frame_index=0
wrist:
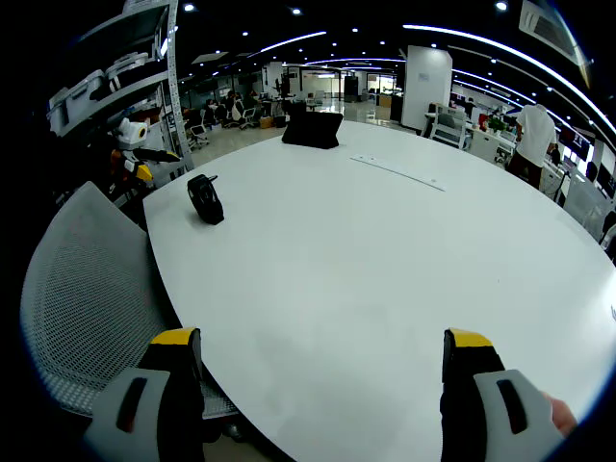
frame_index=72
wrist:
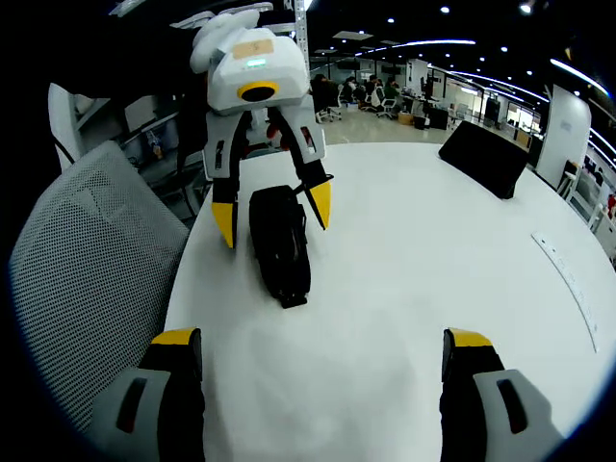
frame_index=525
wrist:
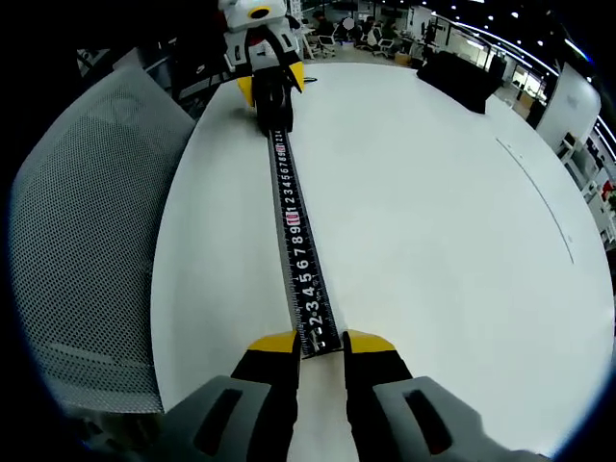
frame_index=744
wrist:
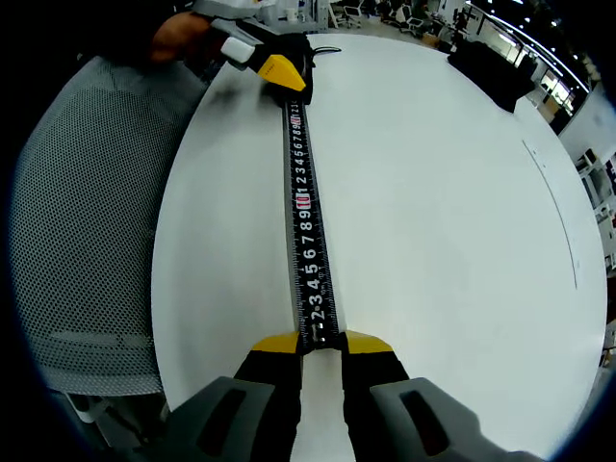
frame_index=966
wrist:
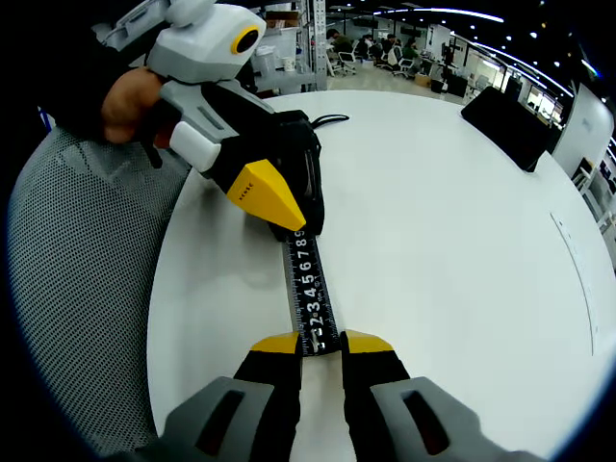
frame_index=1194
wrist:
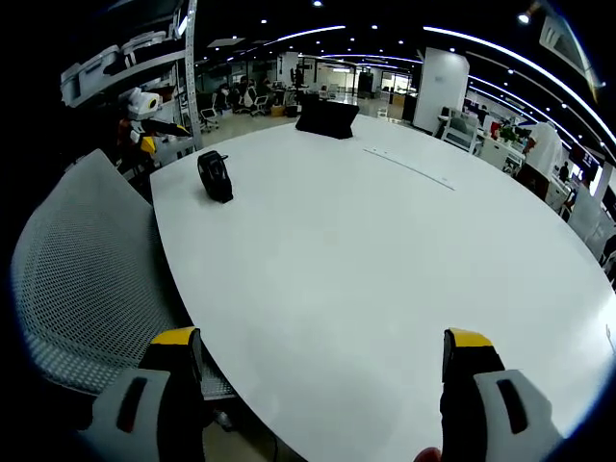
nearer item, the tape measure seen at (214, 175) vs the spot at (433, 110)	The tape measure seen at (214, 175).
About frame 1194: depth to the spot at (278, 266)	257mm.
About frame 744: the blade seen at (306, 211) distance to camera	140mm.
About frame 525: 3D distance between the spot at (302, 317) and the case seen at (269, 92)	239mm.
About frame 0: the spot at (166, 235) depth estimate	350mm.
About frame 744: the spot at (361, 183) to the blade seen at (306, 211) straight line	58mm.
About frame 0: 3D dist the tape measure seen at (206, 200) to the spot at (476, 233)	542mm.
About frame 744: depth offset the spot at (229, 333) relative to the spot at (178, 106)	-80mm.
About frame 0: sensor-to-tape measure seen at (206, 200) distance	344mm.
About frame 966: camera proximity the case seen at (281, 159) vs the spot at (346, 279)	The case seen at (281, 159).
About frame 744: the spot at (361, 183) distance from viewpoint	164mm.
